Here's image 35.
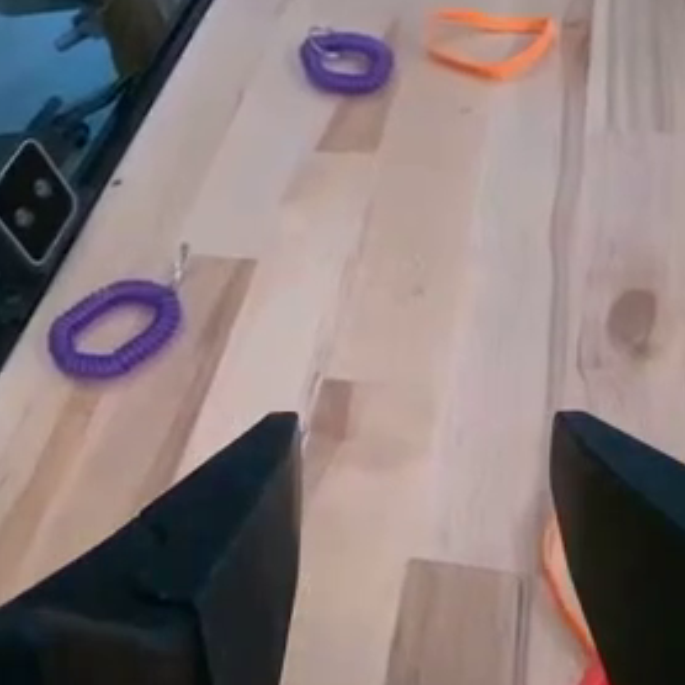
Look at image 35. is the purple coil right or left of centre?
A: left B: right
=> A
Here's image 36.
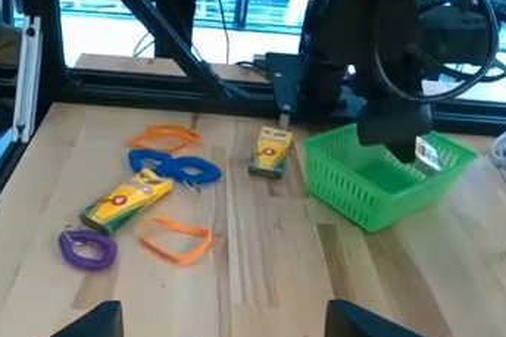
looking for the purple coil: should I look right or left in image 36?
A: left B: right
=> A
